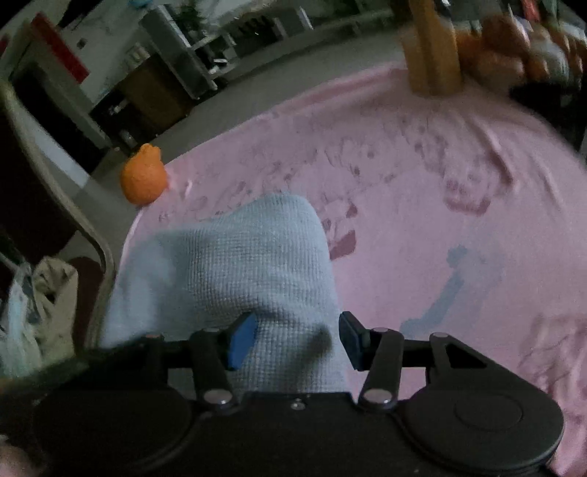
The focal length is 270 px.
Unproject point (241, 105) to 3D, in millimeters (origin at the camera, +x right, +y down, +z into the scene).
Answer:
(-371, -944, 1528)

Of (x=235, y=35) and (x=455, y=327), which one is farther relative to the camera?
(x=235, y=35)

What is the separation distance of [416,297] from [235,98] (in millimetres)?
1892

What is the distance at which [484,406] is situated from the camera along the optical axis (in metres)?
0.045

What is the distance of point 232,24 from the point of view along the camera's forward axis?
1.439 m

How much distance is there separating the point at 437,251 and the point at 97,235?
0.548 m

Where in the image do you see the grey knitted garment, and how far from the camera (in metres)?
(234, 264), 0.162 metres

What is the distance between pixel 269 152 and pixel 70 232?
1.385 ft

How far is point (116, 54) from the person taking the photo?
1.445 meters

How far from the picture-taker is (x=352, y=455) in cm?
4.0

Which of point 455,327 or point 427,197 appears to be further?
point 427,197

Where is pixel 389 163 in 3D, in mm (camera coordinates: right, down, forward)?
(100, -102, 283)

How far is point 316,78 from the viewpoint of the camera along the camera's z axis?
135.0 centimetres

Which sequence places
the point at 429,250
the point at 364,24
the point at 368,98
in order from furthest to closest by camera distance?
1. the point at 364,24
2. the point at 368,98
3. the point at 429,250

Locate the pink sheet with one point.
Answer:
(421, 191)

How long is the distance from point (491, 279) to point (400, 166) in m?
0.155

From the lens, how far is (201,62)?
1604 millimetres

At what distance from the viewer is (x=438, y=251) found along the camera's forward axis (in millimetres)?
212

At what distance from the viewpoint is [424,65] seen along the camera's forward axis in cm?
28.0

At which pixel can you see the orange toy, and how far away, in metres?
[143,180], 0.416 metres
